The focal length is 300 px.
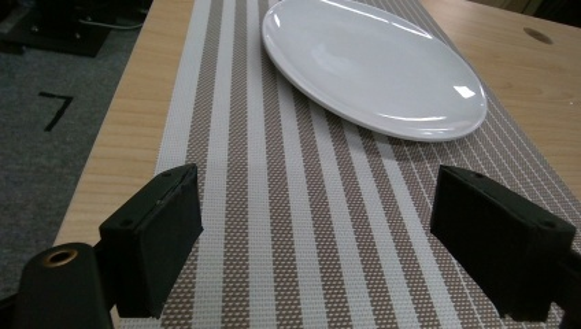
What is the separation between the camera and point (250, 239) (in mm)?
143

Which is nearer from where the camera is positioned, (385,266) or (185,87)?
(385,266)

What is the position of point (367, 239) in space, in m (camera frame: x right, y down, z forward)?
(0.042, 0.040, 0.158)

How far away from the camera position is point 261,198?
15.8 centimetres

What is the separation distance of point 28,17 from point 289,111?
145.9 cm

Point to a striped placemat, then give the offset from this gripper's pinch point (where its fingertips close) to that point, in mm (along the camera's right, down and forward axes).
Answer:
(302, 211), offset (-4, 19, 47)

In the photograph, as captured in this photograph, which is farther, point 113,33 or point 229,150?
point 113,33

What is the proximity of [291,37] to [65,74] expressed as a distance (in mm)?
1124

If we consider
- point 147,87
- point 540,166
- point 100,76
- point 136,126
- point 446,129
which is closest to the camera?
point 136,126

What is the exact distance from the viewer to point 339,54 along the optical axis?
26.8 centimetres

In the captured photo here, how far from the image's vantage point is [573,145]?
0.903ft

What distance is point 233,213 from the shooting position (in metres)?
0.149

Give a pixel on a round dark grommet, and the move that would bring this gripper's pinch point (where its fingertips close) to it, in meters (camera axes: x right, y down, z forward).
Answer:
[539,33], offset (0.398, -0.220, 0.369)

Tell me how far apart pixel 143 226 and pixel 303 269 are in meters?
0.094

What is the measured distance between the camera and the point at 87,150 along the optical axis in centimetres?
87.2

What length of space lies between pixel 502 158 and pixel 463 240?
0.199 metres

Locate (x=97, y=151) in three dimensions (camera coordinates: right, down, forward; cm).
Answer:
(-9.8, -0.6, 15.2)

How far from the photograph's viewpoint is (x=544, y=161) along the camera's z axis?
0.246 m

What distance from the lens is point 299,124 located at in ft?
0.661
